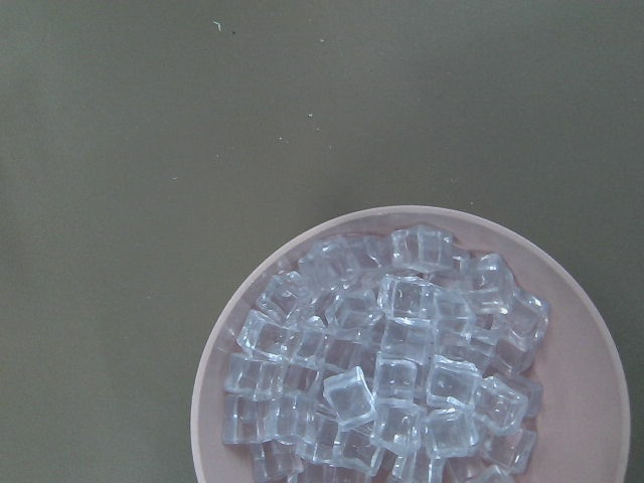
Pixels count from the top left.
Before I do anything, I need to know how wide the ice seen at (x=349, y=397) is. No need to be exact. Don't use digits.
two centimetres

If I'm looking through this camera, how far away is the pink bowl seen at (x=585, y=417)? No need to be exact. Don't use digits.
twenty-three centimetres

